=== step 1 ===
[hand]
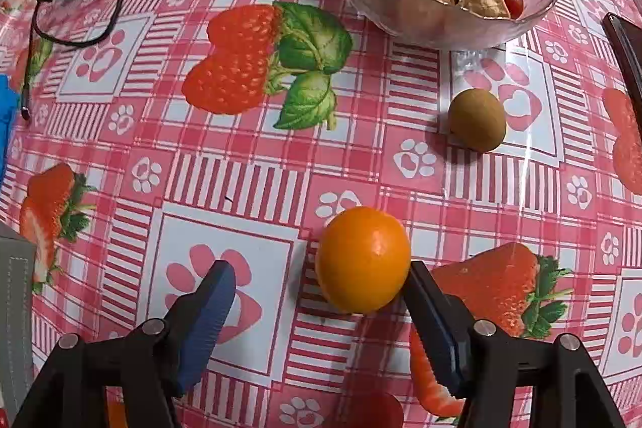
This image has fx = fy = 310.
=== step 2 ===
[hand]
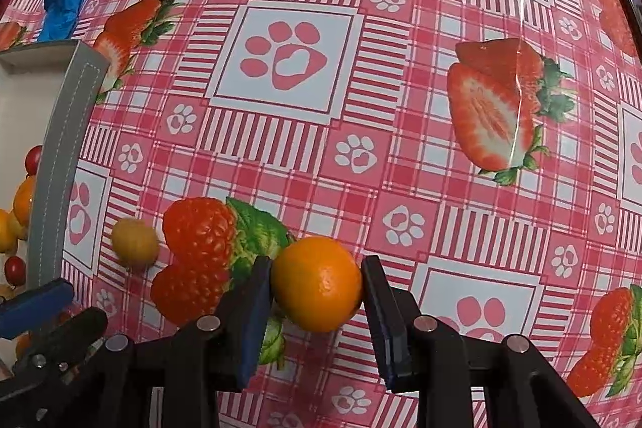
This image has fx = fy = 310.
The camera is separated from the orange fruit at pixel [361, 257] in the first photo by 3.9 inches.
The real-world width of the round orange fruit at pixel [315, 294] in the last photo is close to 1.3 inches.
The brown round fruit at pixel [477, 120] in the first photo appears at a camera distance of 5.0 inches.
